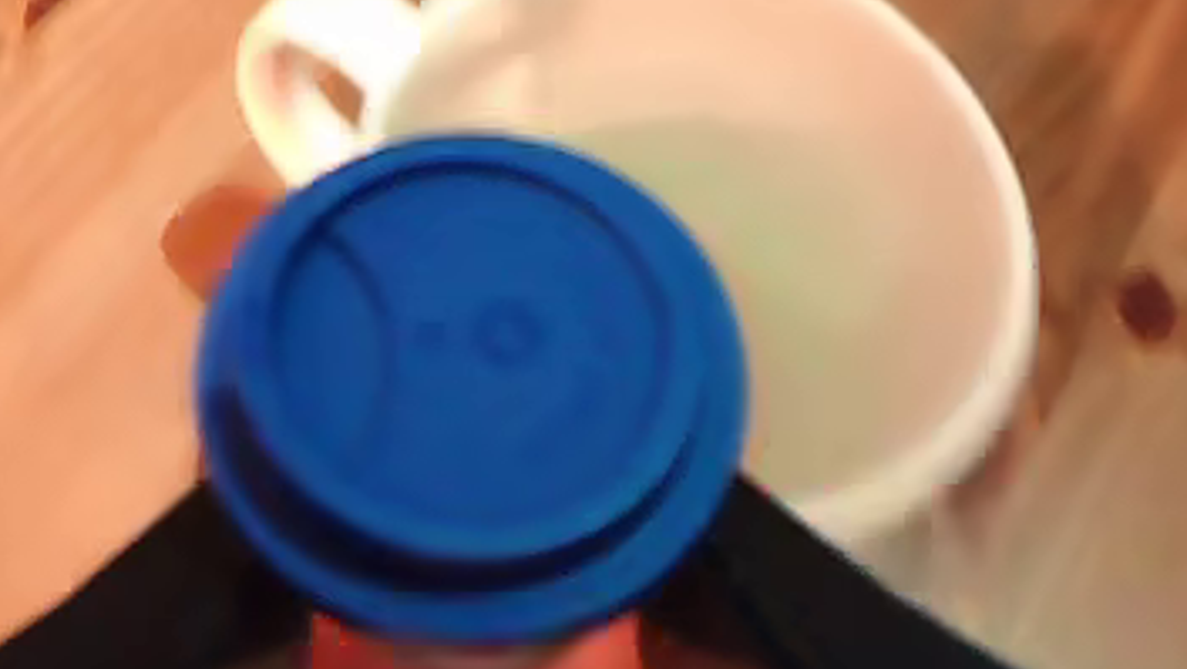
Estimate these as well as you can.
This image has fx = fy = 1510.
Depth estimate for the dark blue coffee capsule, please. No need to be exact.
Somewhere near 9 centimetres.
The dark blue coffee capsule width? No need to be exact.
I'd say 3 centimetres.
